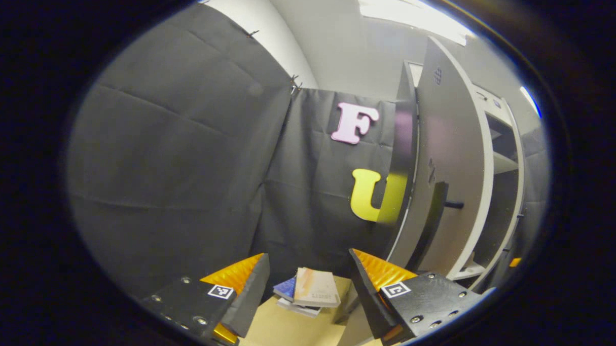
Query: How far do you reckon point (345, 170) is from point (313, 148)? Report lengths in cm.
Result: A string stretched from point (345, 170) to point (313, 148) would measure 27.9 cm.
Query: What depth does the camera see point (267, 154) at? Report lengths in cm.
Result: Point (267, 154) appears at a camera distance of 105.6 cm.
Query: What distance separates point (313, 148) from the camera? Report lengths in cm.
Result: The camera depth at point (313, 148) is 111.1 cm.
